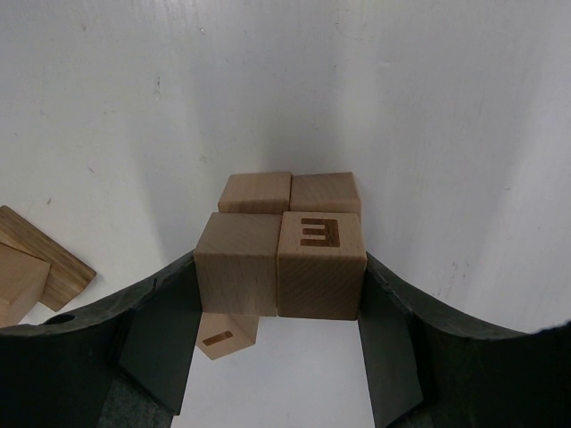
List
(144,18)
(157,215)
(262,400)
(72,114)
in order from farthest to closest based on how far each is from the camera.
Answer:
(262,400) > (157,215) > (72,114) > (144,18)

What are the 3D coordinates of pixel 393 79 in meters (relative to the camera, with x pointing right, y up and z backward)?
(0.042, 0.056, -0.147)

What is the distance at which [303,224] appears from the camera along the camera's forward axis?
0.447 ft

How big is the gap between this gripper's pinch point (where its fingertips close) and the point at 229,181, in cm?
4.3

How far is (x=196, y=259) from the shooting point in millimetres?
127

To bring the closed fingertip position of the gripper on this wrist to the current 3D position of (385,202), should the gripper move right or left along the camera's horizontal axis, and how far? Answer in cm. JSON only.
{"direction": "right", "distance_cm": 5.2}

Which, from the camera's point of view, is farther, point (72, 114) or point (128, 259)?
point (128, 259)

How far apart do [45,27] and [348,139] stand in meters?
0.134

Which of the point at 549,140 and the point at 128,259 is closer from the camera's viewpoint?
the point at 549,140

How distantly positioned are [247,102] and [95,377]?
0.119m

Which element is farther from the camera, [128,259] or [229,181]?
[128,259]

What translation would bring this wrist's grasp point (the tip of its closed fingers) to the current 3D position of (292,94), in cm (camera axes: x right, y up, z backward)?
(0.5, 6.9, -0.2)

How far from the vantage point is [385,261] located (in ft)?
0.636

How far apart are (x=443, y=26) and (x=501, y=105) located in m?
0.044

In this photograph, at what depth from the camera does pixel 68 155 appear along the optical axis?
0.551 feet

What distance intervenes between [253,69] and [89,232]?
12.6cm

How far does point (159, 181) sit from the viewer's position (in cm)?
17.3

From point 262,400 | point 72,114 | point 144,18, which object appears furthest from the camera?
point 262,400

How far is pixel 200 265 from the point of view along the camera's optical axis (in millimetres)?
129

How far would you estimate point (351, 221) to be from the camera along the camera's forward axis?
13.7 cm

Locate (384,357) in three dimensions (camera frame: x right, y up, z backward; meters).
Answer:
(0.025, -0.039, -0.095)

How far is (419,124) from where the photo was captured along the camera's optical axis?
155mm

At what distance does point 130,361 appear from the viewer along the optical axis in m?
0.079

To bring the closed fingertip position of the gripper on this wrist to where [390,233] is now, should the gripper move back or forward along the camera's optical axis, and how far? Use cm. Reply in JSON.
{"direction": "forward", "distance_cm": 3.5}

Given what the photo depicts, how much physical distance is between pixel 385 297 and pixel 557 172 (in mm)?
130

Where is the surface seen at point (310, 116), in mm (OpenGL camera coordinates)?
(8, 42, -155)

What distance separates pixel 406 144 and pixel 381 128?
0.014 m
